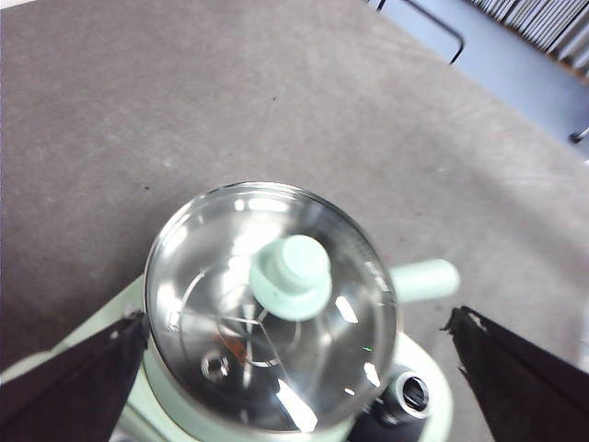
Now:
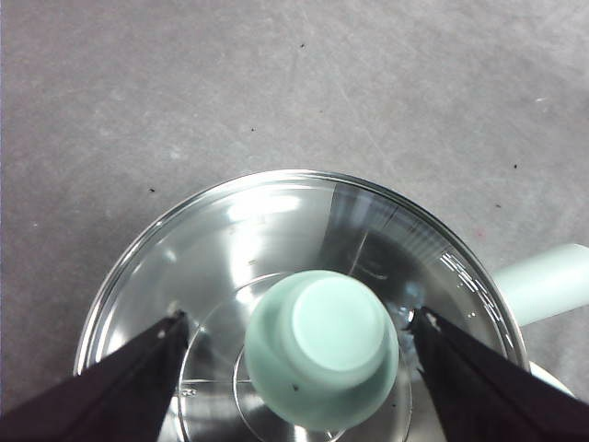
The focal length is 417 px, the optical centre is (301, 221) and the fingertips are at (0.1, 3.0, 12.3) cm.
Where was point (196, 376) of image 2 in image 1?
[194, 304]
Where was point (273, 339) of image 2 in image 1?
[266, 268]
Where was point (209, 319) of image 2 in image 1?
[206, 271]
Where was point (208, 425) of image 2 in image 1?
[197, 338]
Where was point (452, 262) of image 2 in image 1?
[364, 255]
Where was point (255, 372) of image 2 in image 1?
[252, 287]
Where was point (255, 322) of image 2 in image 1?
[254, 261]
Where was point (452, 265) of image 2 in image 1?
[364, 257]
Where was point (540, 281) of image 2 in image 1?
[416, 277]
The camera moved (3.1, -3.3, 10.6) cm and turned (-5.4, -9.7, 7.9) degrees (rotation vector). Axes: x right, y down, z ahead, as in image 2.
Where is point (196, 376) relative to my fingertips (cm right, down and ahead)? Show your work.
Same point in image 1: (194, 304)
Lens distortion: small
With the camera's turn undone = (194, 304) rotated by (5.4, 9.7, -7.9) degrees = (277, 271)
Shift in y = 271 - 376 = -105 px
Pixels from centre = 271 - 221 = 50 px
Depth = (focal length * move down - pixels from centre * move ahead) / shift = (417 * (-3.3) - 50 * 10.6) / (-105) = (-1376.1 - 530) / (-105) = -1906.1 / (-105) = 18.2 cm
Right of the camera = (x - centre x) * depth / focal length = (196 - 301) * 18.2 / 417 = -4.6 cm
Down from the camera = (y - centre y) * depth / focal length = (376 - 221) * 18.2 / 417 = 6.8 cm
Offset = (right, down, depth) - fingertips = (-4.6, 6.8, 18.2) - (0.1, 3.0, 12.3) = (-4.7, 3.8, 5.9) cm
Between the fingers? no
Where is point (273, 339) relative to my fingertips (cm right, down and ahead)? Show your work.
Same point in image 1: (266, 268)
Lens distortion: small
With the camera's turn undone = (266, 268) rotated by (5.4, 9.7, -7.9) degrees = (341, 228)
Shift in y = 228 - 339 = -111 px
Pixels from centre = 228 - 221 = 7 px
Depth = (focal length * move down - pixels from centre * move ahead) / shift = (417 * (-3.3) - 7 * 10.6) / (-111) = (-1376.1 - 74.2) / (-111) = -1450.3 / (-111) = 13.1 cm
Right of the camera = (x - centre x) * depth / focal length = (273 - 301) * 13.1 / 417 = -0.9 cm
Down from the camera = (y - centre y) * depth / focal length = (339 - 221) * 13.1 / 417 = 3.7 cm
Offset = (right, down, depth) - fingertips = (-0.9, 3.7, 13.1) - (0.1, 3.0, 12.3) = (-1.0, 0.7, 0.8) cm
Between the fingers? yes
